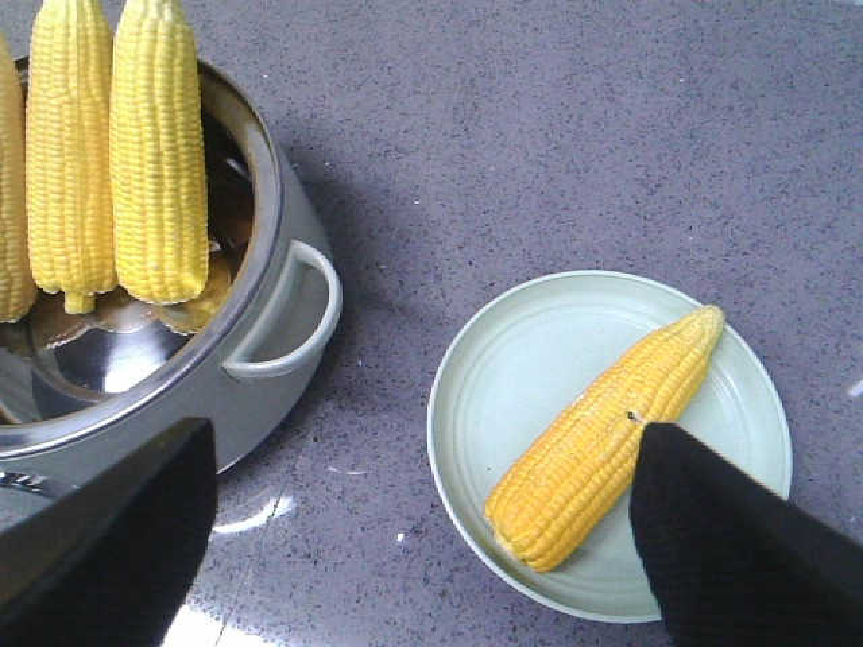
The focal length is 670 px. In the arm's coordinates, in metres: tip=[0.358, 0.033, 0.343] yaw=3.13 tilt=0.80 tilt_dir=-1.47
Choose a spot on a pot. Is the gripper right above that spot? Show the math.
Pot: pixel (95, 383)
Where the gripper would land: (475, 566)
Gap right in the image ≈ -0.226 m
Gap up in the image ≈ 0.100 m
Image right, in the arm's axes = (cos(yaw), sin(yaw)) = (cos(3.13), sin(3.13)) = (-1.000, 0.012)
Image up, in the arm's axes = (-sin(yaw), cos(yaw)) = (-0.012, -1.000)
Move = gap right × image right + gap up × image up = -0.226 × (-1.000, 0.012) + 0.100 × (-0.012, -1.000) = (0.225, -0.103) m
New position = tip + move = (0.358, 0.033) + (0.225, -0.103) = (0.583, -0.070) m
Distance to move = √(0.225² + (-0.103)²) = 0.247 m
Lined up (within 0.02 m)? 0.247 ≥ 0.02, so no
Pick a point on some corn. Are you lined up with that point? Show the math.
Corn: pixel (576, 471)
Where the gripper would land: (475, 566)
Gap right in the image ≈ 0.053 m
Gap up in the image ≈ 0.043 m
Image right, in the arm's axes = (cos(yaw), sin(yaw)) = (cos(3.13), sin(3.13)) = (-1.000, 0.012)
Image up, in the arm's axes = (-sin(yaw), cos(yaw)) = (-0.012, -1.000)
Move = gap right × image right + gap up × image up = 0.053 × (-1.000, 0.012) + 0.043 × (-0.012, -1.000) = (-0.054, -0.042) m
New position = tip + move = (0.358, 0.033) + (-0.054, -0.042) = (0.304, -0.009) m
Distance to move = √((-0.054)² + (-0.042)²) = 0.068 m
Lined up (within 0.02 m)? 0.068 ≥ 0.02, so no
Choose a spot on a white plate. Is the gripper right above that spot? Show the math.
White plate: pixel (541, 343)
Where the gripper would land: (475, 566)
Gap right in the image ≈ 0.043 m
Gap up in the image ≈ 0.129 m
Image right, in the arm's axes = (cos(yaw), sin(yaw)) = (cos(3.13), sin(3.13)) = (-1.000, 0.012)
Image up, in the arm's axes = (-sin(yaw), cos(yaw)) = (-0.012, -1.000)
Move = gap right × image right + gap up × image up = 0.043 × (-1.000, 0.012) + 0.129 × (-0.012, -1.000) = (-0.045, -0.128) m
New position = tip + move = (0.358, 0.033) + (-0.045, -0.128) = (0.313, -0.095) m
Distance to move = √((-0.045)² + (-0.128)²) = 0.136 m
Lined up (within 0.02 m)? 0.136 ≥ 0.02, so no
